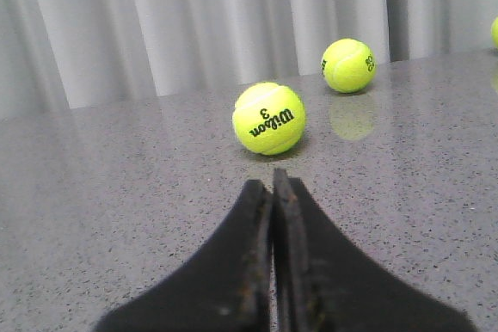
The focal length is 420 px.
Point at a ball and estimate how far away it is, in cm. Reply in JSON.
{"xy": [268, 117], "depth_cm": 36.6}
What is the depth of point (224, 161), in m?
0.40
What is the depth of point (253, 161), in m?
0.39
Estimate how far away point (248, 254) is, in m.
0.08
